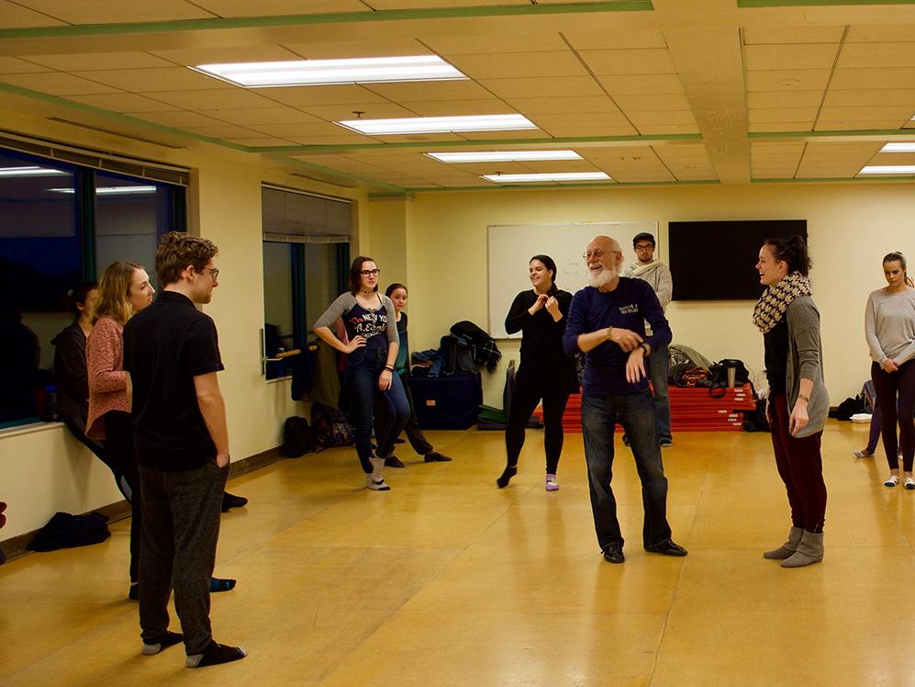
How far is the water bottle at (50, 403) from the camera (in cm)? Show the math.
Edge pixels: (50, 385), (50, 422)
Real span ≈ 22.6 cm
Span in the image = 422 - 385 = 37 px
Focal length ≈ 880 px
Distance from the camera = focal length × real span / span in the image = 880 × 22.6 / 37 = 537.5 cm
